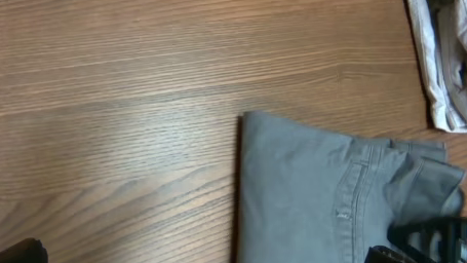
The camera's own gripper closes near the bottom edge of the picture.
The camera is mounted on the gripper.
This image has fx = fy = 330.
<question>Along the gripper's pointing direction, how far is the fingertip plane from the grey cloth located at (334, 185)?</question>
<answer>approx. 0.27 m</answer>
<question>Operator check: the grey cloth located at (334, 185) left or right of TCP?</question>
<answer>right</answer>
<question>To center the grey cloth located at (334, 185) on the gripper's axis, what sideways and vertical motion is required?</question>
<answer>right 0.16 m, then down 0.16 m</answer>
